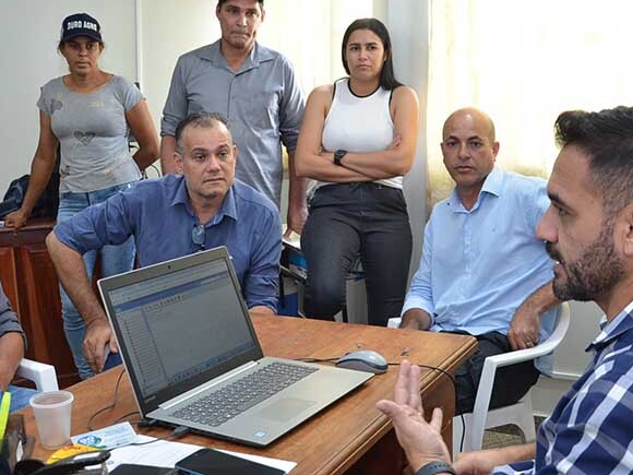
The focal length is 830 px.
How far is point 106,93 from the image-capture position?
3512 millimetres

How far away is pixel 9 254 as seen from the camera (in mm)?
3686

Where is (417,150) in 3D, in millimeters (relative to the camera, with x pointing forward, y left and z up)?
(3671, -452, 391)

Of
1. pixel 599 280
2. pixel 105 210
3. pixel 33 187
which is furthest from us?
pixel 33 187

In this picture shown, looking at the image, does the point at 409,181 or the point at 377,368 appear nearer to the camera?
the point at 377,368

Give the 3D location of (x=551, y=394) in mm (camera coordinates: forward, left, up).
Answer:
(3527, -1011, -675)

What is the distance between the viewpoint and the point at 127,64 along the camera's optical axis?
547cm

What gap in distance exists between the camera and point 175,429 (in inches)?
59.1

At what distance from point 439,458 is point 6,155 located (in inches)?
185

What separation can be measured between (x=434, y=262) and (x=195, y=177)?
0.88 m

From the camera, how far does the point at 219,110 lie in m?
3.35

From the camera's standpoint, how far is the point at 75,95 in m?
3.49

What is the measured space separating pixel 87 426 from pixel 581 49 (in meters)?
2.50

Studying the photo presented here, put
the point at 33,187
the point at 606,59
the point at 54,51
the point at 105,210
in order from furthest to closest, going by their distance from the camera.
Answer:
the point at 54,51 > the point at 33,187 > the point at 606,59 > the point at 105,210

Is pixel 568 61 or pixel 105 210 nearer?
pixel 105 210

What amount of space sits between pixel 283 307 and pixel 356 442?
1701mm

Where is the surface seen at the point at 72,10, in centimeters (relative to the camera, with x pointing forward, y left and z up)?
(532, 156, 145)

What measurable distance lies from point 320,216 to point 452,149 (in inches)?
26.8

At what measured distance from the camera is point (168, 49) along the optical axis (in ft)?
18.1

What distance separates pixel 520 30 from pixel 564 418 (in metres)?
2.55

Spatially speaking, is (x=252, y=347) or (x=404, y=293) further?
(x=404, y=293)

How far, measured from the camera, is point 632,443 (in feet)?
3.11

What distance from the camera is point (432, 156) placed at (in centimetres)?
358
